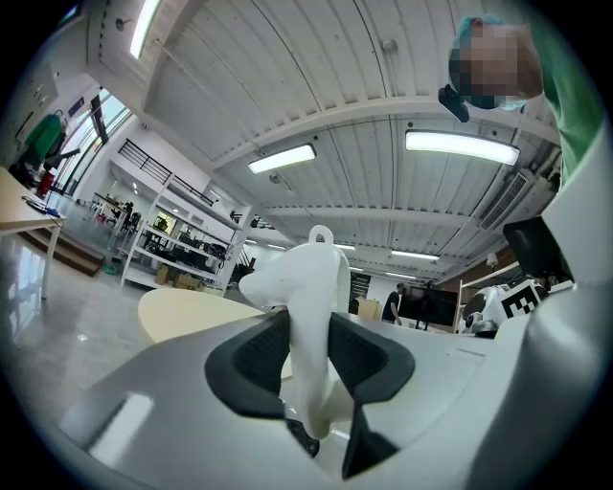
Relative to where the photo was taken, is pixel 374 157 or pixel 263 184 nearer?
pixel 374 157

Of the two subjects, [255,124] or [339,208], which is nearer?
[255,124]

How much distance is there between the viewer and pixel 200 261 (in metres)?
4.371

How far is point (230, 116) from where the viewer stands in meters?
1.557

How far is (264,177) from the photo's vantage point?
2.837 metres

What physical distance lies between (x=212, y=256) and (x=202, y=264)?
100.68 inches

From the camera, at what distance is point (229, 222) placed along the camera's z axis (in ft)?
9.832

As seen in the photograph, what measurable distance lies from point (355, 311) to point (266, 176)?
3.267 m

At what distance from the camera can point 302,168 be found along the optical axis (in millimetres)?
2335

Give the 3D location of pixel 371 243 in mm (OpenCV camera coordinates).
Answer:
(2047, 64, 4244)

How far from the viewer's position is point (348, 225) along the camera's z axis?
3.676m

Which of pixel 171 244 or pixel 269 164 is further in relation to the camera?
pixel 171 244

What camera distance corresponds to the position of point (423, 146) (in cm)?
95.2

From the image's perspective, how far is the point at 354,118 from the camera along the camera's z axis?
1.116 m

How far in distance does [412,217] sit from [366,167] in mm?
1305

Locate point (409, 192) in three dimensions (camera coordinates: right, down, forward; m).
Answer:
(1.685, -0.791, 1.969)

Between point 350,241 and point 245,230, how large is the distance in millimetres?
3256
